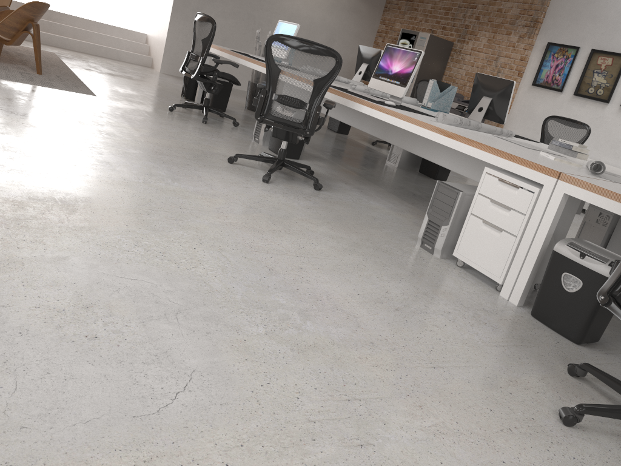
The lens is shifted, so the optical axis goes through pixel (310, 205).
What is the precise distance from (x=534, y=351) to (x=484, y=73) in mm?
7177

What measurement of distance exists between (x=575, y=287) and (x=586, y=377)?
482mm

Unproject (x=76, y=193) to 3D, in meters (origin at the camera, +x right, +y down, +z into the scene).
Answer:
(-1.22, -0.06, 2.81)

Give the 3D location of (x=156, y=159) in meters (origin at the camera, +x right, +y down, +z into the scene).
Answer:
(-1.10, -0.33, 3.85)

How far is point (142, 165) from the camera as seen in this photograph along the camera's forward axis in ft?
11.9

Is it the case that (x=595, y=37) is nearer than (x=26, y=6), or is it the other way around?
(x=26, y=6)

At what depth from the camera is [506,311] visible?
2.87m

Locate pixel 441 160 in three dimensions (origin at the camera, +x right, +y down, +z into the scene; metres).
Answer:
(1.14, -0.39, 4.66)

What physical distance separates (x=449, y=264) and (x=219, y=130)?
3.10 meters

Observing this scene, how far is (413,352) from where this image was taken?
2.16 metres

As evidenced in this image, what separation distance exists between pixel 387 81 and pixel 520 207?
205 cm

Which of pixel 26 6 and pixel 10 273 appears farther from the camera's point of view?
pixel 26 6

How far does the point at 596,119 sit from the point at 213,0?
6282 millimetres

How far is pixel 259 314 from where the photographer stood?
211 centimetres

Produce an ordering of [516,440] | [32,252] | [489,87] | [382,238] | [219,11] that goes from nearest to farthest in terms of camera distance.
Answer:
[516,440]
[32,252]
[382,238]
[489,87]
[219,11]

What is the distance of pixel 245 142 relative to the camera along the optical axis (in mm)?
5331

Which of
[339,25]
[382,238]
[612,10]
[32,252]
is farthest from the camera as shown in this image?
[339,25]

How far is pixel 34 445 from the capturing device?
124 cm

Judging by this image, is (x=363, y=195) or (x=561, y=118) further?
(x=561, y=118)

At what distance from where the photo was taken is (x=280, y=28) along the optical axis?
6.31 m

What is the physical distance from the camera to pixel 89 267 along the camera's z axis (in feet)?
6.91

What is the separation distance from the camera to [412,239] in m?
3.69

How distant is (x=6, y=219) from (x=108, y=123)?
7.79 ft
